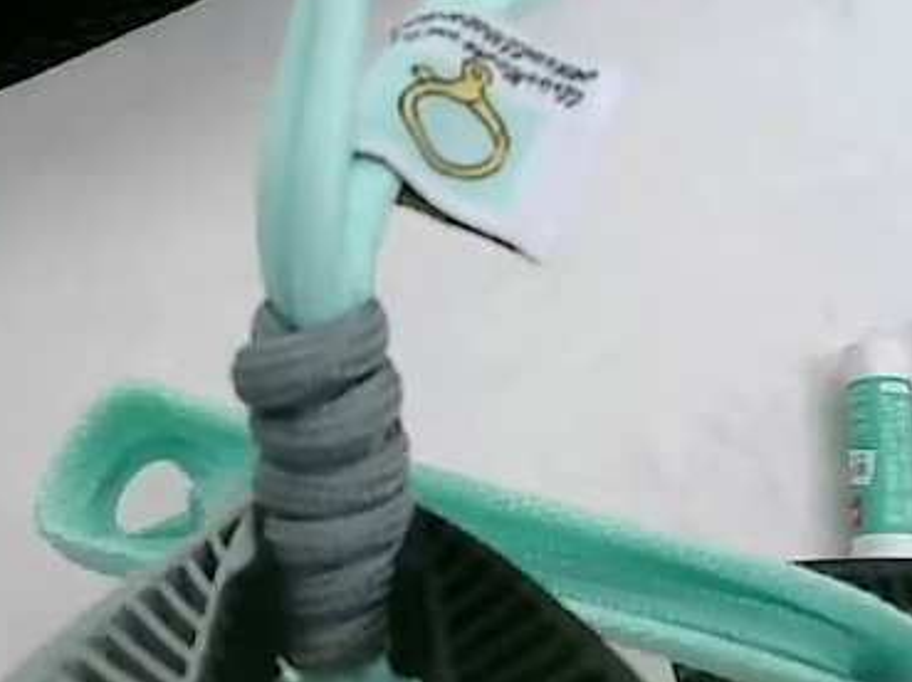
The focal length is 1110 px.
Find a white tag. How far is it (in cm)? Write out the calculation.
Position in the image: (488, 122)
Endpoints: (372, 74), (583, 170)
Size in pixels = sqrt((583 - 372)^2 + (170 - 74)^2) = 232 px
Real size ≈ 2.5 cm
Depth = focal length * real size / size in pixels = 1110 * 2.5 / 232 = 12.0 cm
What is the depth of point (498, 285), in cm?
40.9
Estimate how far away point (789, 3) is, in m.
0.429
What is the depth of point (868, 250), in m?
0.384
